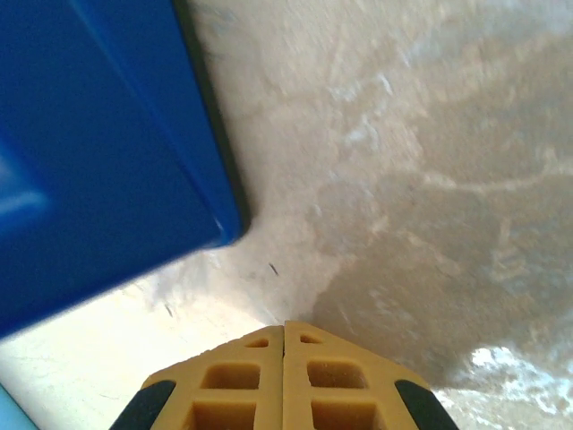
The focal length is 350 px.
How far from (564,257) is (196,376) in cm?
7.0

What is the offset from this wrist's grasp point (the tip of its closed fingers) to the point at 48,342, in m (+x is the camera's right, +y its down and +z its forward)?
(-0.121, 0.032, 0.085)

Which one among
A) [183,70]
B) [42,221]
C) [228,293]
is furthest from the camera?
[228,293]

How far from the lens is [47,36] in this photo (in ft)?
0.176

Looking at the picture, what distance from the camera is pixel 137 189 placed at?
0.064 metres

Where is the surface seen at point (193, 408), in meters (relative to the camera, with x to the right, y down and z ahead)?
(-0.015, 0.033, 0.059)

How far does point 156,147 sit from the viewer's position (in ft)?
0.221

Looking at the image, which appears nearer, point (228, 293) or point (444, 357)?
point (444, 357)

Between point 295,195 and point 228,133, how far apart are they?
0.88 inches

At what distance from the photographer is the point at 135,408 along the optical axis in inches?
2.21

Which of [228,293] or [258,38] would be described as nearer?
[258,38]

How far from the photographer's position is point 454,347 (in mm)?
77

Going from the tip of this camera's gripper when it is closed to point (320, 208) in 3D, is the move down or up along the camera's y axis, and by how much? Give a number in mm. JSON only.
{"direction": "up", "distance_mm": 35}

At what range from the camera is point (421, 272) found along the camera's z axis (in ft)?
0.246

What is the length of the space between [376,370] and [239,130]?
60 millimetres

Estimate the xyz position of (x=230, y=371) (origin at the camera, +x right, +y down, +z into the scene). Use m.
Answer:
(-0.011, 0.033, 0.073)

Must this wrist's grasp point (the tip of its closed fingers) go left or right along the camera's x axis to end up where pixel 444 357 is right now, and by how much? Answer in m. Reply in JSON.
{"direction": "right", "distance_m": 0.035}

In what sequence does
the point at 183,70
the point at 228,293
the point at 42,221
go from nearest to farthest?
the point at 42,221 → the point at 183,70 → the point at 228,293

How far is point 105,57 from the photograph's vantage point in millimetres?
60

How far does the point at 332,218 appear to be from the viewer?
0.081 metres

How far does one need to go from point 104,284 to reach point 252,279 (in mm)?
45

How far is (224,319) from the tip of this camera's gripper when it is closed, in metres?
0.025

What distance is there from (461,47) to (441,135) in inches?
0.58

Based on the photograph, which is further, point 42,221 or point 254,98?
point 254,98

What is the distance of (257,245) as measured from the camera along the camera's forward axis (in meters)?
0.093

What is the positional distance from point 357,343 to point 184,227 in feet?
0.170

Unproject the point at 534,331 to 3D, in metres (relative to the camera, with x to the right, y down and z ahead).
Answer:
(0.049, 0.023, 0.068)
